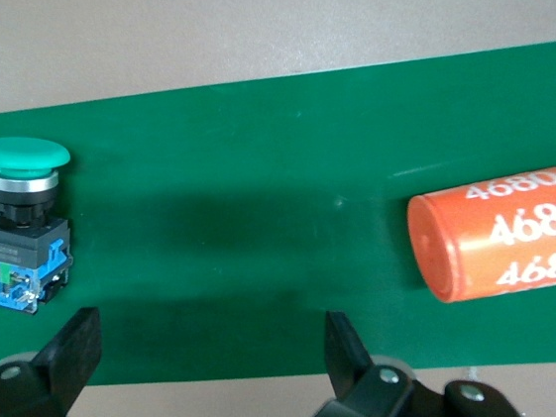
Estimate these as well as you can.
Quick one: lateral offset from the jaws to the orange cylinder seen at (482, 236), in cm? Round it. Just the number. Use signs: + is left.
-11

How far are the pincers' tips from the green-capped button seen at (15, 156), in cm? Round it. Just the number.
11

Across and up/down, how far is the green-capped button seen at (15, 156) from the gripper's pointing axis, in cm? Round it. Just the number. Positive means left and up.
9, 7

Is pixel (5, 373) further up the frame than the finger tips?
no

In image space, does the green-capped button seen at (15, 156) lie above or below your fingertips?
above

